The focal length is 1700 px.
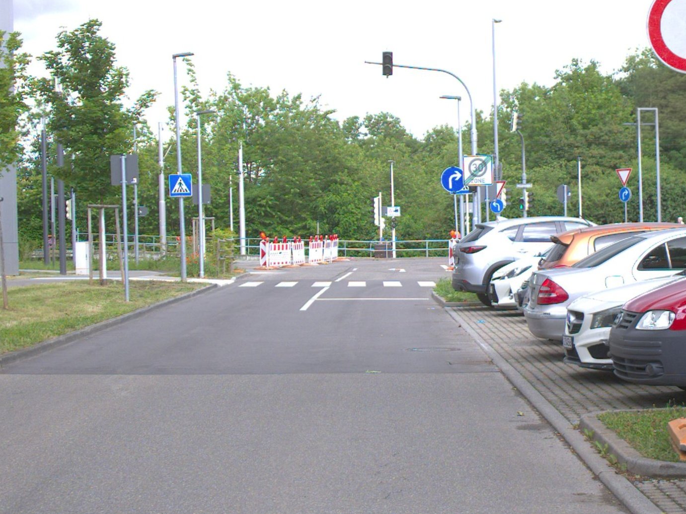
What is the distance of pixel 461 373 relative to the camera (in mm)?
18387

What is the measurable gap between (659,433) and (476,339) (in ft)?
39.5

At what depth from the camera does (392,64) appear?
4305 centimetres

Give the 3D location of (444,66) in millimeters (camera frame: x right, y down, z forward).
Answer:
(2581, -4809, 43106)

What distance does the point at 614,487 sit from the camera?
1019 centimetres

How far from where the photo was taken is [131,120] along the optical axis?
40.5 m

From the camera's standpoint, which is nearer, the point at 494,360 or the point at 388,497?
the point at 388,497

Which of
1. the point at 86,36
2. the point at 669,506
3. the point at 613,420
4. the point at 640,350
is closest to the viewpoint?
the point at 669,506

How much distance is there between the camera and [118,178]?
40.5 metres

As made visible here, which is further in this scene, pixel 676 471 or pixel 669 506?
pixel 676 471

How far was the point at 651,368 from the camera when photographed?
1360cm

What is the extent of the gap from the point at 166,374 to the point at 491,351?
497 cm

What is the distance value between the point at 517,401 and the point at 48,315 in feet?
45.8

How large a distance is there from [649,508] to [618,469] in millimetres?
1518

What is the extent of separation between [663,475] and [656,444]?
3.98ft

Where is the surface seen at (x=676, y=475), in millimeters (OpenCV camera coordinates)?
(1970, 1284, 10027)

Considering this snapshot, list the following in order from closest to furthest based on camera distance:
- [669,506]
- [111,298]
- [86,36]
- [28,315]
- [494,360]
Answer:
[669,506] < [494,360] < [28,315] < [111,298] < [86,36]

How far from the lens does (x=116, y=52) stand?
40.5 m

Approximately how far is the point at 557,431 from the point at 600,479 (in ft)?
8.67

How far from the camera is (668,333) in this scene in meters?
13.5

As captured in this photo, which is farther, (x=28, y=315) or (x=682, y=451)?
(x=28, y=315)

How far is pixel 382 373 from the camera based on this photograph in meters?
18.4

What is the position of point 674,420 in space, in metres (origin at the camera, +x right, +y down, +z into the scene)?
(2.43, 1.20, 12.44)
